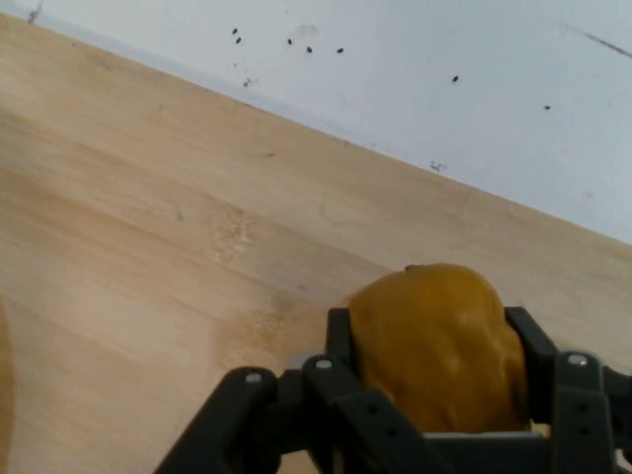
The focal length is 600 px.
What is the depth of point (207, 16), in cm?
29.9
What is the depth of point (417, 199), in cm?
24.7
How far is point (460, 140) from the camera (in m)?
0.27
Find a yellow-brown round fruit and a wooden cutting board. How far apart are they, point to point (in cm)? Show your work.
Yellow-brown round fruit: at (435, 341), depth ≈ 14.6 cm
Wooden cutting board: at (185, 229), depth ≈ 24.8 cm
Difference in the image plane ≈ 8.8 cm
Depth difference = 24.8 - 14.6 = 10.2 cm
Distance = √(difference in the image plane² + depth difference²) = √(8.8² + 10.2²) = 13.5 cm
